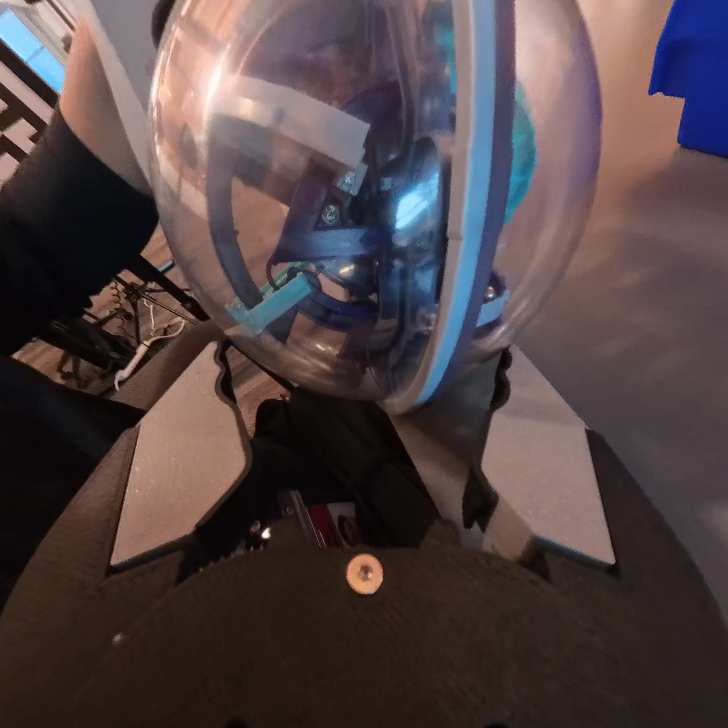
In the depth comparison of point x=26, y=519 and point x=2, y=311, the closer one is point x=26, y=519.
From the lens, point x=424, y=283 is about 7.7 centimetres away.
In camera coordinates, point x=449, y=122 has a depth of 6.6 centimetres.
